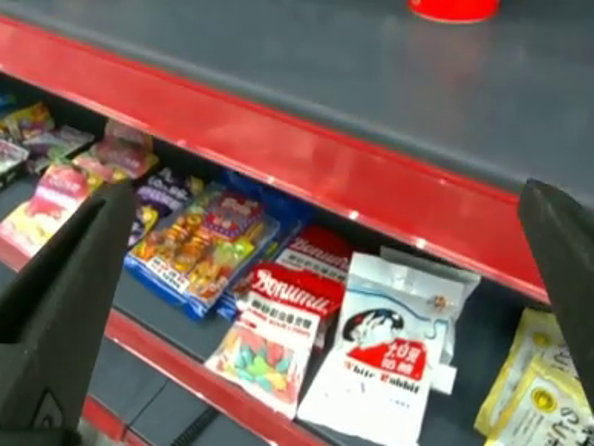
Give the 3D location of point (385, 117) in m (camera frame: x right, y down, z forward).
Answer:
(0.048, -0.057, 0.271)

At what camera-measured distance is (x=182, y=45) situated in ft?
1.118

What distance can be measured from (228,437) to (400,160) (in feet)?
2.764

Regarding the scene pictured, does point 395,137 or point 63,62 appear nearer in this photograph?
point 395,137

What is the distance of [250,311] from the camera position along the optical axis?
2.106 feet

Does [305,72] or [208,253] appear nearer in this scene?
[305,72]

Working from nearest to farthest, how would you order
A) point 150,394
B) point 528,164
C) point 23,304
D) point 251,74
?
point 23,304
point 528,164
point 251,74
point 150,394

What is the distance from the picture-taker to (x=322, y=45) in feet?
1.134

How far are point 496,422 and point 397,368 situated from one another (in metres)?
0.121

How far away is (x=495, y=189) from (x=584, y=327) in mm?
145

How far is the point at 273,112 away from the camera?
28.6 cm

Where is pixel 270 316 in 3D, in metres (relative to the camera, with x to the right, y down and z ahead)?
(-0.032, 0.119, 0.640)

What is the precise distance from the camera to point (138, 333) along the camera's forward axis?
0.672 meters

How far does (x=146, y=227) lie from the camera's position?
0.774 meters

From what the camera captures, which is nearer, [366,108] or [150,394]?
[366,108]

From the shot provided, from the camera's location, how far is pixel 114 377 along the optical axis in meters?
1.022

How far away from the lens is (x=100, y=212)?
10.8cm

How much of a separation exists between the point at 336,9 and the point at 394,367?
15.48 inches

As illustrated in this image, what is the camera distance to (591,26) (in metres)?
0.371

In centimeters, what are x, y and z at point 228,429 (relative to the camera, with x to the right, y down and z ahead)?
(-12.7, 39.1, 95.7)

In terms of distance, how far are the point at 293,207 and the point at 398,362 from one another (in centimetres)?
28.4

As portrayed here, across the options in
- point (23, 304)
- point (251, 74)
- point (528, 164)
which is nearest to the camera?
point (23, 304)

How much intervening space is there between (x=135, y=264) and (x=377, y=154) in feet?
1.750
